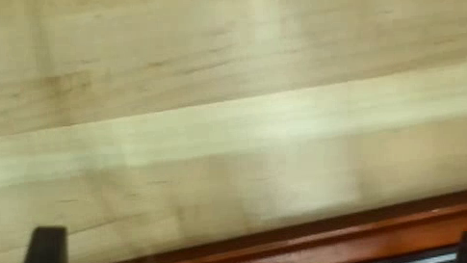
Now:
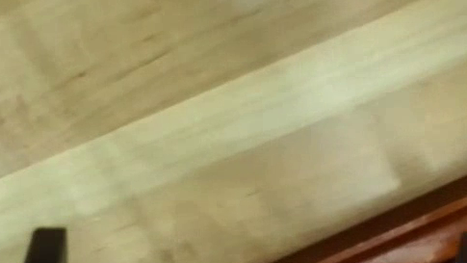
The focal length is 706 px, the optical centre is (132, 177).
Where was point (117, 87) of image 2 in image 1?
[181, 79]
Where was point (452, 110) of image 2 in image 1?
[408, 154]
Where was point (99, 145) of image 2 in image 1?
[155, 118]
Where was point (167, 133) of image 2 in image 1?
[206, 121]
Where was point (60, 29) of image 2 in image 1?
[152, 28]
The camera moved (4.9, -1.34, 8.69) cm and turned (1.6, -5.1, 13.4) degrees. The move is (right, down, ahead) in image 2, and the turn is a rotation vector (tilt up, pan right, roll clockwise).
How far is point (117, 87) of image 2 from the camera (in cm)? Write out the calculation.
In image 1: (181, 79)
Lens distortion: small
With the camera's turn undone = (181, 79) rotated by (-1.6, 5.1, -13.4) degrees = (222, 82)
Shift in x = 222 - 117 = 105 px
Pixels from centre = 222 - 132 = 90 px
Depth = (focal length * move right - pixels from centre * move ahead) / shift = (706 * 4.9 - 90 * 8.69) / 105 = (3459.4 - 782.1) / 105 = 2677.3 / 105 = 25.5 cm
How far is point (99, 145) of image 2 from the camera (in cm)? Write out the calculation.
In image 1: (155, 118)
Lens distortion: small
With the camera's turn undone = (155, 118) rotated by (-1.6, 5.1, -13.4) degrees = (205, 126)
Shift in x = 205 - 99 = 106 px
Pixels from centre = 205 - 132 = 73 px
Depth = (focal length * move right - pixels from centre * move ahead) / shift = (706 * 4.9 - 73 * 8.69) / 106 = (3459.4 - 634.37) / 106 = 2825.03 / 106 = 26.7 cm
